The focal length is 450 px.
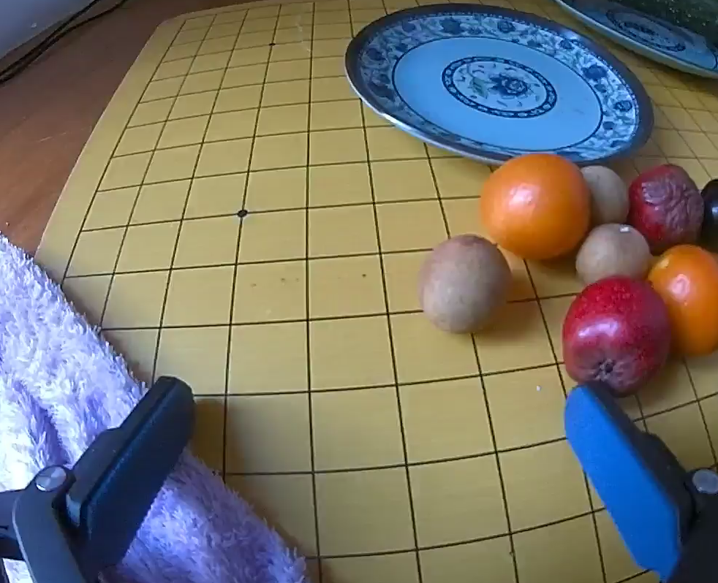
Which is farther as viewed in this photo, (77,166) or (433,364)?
(77,166)

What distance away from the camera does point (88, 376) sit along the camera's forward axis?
11.1cm

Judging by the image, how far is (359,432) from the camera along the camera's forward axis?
0.11 meters

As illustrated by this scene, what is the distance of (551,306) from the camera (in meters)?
0.13

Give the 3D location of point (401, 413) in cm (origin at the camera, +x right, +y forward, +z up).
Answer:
(1.1, 11.6, -3.2)

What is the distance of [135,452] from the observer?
7.8cm

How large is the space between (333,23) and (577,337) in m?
0.23

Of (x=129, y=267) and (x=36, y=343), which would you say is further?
(x=129, y=267)

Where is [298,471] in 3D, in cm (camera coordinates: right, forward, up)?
(-1.6, 10.8, -4.6)

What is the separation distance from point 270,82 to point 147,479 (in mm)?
188

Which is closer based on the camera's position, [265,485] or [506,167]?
[265,485]

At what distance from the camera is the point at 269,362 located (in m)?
0.12

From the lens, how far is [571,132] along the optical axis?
6.69 inches

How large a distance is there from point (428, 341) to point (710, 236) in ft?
0.38

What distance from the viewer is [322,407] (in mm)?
117

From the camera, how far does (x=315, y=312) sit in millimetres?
133

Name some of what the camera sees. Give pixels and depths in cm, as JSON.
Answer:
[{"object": "purple towel", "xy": [31, 378], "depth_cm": 11.0}, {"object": "empty blue-patterned plate", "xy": [396, 93], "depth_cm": 18.3}, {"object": "wrinkled red fruit", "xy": [664, 207], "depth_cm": 12.2}, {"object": "yellow grid board", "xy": [286, 269], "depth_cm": 14.2}, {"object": "red apple", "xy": [613, 334], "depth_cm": 9.6}]

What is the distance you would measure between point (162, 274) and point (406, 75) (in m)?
0.14
